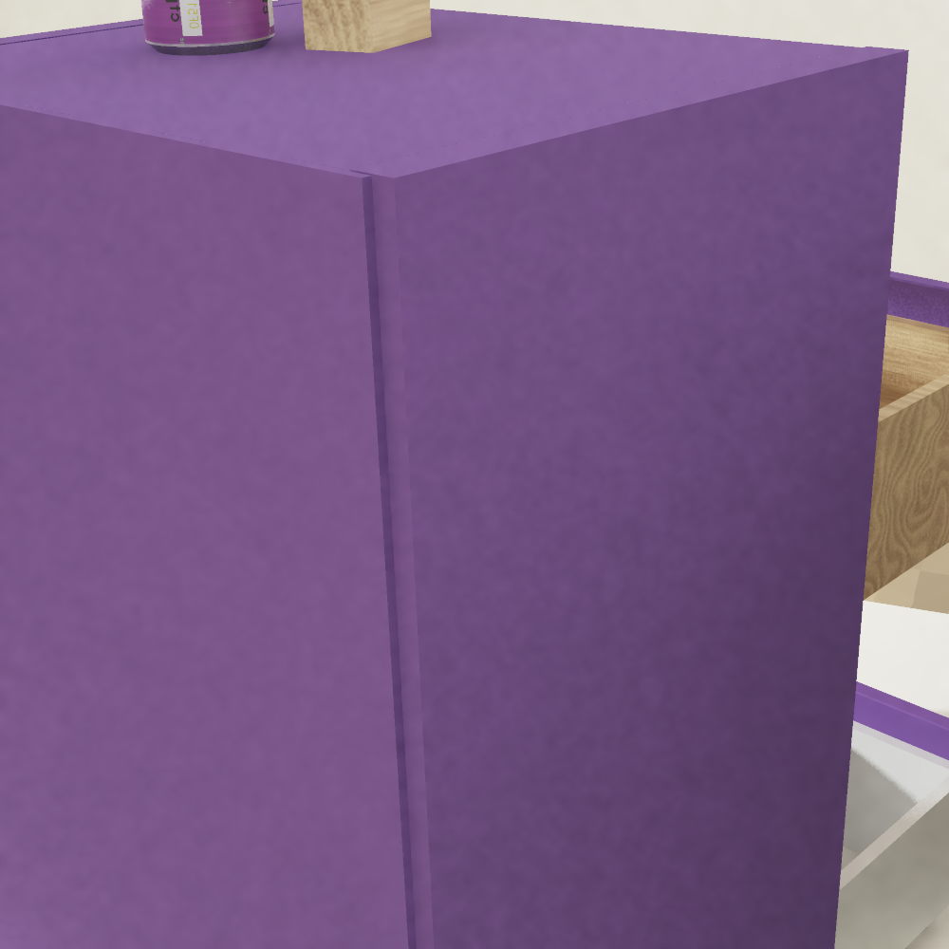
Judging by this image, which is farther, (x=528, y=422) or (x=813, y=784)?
(x=813, y=784)

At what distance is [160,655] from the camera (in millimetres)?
562

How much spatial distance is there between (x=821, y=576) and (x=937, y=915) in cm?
38.1

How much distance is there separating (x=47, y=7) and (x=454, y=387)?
3.858 metres

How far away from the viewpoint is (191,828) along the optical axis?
58.9 centimetres

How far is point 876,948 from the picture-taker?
0.851 metres

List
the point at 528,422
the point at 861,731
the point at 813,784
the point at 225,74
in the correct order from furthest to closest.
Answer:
the point at 861,731
the point at 813,784
the point at 225,74
the point at 528,422

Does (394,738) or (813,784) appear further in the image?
(813,784)

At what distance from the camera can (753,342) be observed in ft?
1.778

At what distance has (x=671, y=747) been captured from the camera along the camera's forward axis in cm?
57.5

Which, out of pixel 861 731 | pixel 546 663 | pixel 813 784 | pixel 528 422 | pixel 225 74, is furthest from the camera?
pixel 861 731

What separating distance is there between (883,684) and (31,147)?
2.810ft

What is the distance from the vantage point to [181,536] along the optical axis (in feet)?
1.719

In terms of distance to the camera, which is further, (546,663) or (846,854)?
(846,854)

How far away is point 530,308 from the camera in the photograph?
449 mm

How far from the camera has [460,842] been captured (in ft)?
1.621

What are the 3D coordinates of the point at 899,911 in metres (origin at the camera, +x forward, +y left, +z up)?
(0.861, -0.241, -0.248)

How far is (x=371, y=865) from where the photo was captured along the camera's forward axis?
0.503m

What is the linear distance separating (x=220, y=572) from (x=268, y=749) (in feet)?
0.215

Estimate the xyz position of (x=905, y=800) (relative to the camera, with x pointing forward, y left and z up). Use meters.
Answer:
(0.918, -0.261, -0.197)

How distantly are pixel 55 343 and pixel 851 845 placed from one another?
0.635 metres

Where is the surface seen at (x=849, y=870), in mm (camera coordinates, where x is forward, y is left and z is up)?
(808, -200, -211)

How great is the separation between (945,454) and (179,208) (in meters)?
0.435
